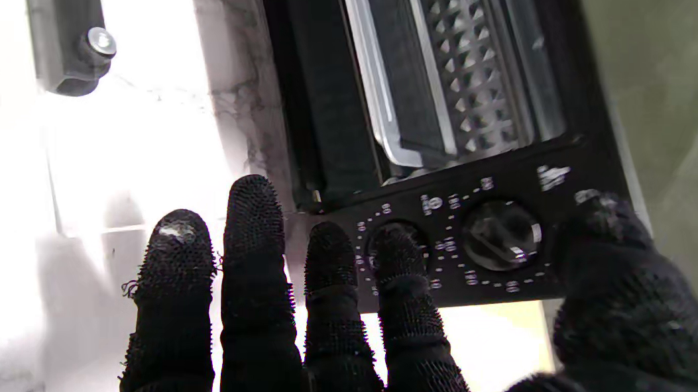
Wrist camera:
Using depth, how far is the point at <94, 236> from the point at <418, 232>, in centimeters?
15.5

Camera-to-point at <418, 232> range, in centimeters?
20.3

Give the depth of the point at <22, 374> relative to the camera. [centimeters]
12.0

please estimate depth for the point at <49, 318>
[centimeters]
13.0

